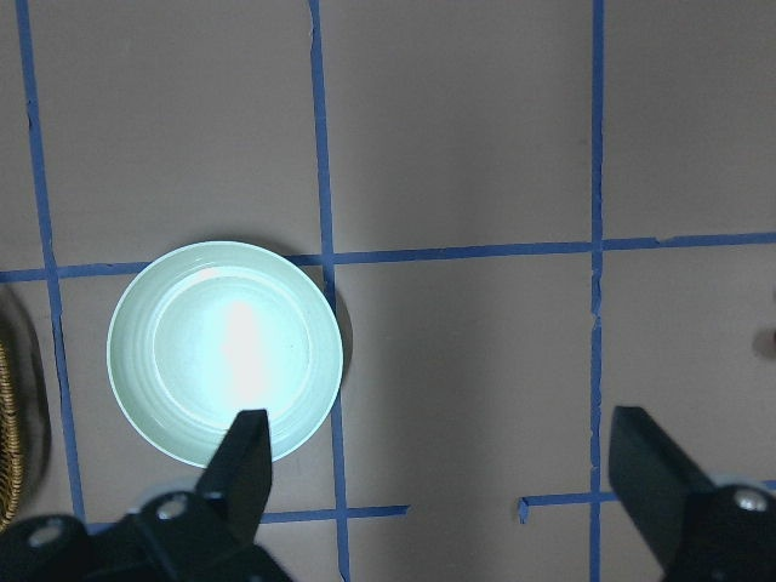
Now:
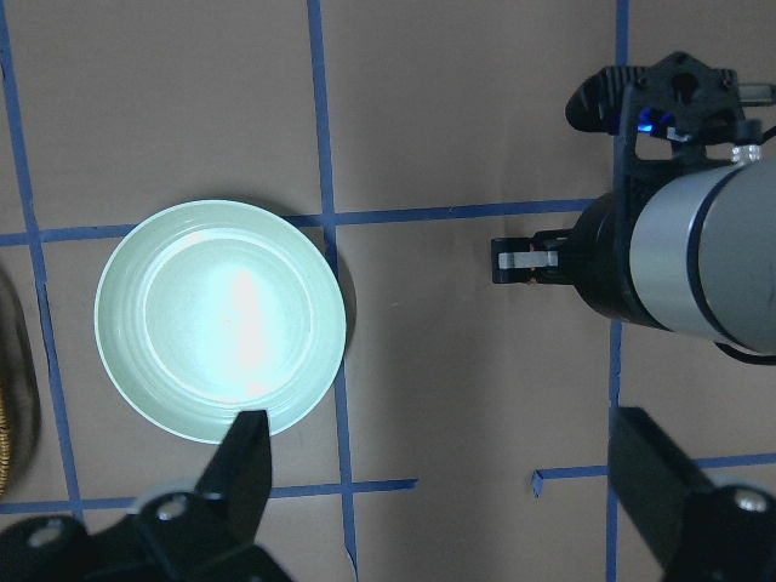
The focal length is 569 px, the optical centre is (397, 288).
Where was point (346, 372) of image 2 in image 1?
[342, 402]
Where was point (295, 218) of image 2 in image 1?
[296, 258]
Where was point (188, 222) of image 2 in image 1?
[197, 260]
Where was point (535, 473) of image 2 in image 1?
[521, 500]
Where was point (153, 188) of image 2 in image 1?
[165, 229]
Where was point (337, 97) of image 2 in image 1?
[337, 147]
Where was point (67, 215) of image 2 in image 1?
[84, 252]
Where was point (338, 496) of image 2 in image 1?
[333, 521]
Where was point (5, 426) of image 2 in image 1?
[18, 451]
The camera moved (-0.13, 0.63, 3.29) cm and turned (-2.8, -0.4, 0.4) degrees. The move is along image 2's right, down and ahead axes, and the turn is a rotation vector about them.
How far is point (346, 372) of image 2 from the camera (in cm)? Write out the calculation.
Match in image 1: (342, 402)
Lens distortion: small
With the camera's turn undone = (342, 402) rotated by (2.8, 0.4, -0.4) degrees = (347, 374)
Parallax in y = 374 - 372 = 2 px, too small to triangulate
Depth by eye ≈ 48.2 cm
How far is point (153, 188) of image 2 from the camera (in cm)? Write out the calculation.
Match in image 1: (165, 229)
Lens distortion: small
With the camera's turn undone = (165, 229) rotated by (2.8, 0.4, -0.4) degrees = (168, 203)
Parallax in x = 168 - 153 = 15 px
Pixels from centre = 168 - 397 = -229 px
Depth = (focal length * move right - pixels from centre * move ahead) / parallax = (569 * (-0.13) - (-229) * 3.29) / 15 = (-73.97 - (-753.41)) / 15 = 679.44 / 15 = 45.3 cm
